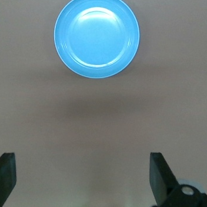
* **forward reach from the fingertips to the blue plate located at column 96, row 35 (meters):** 0.39
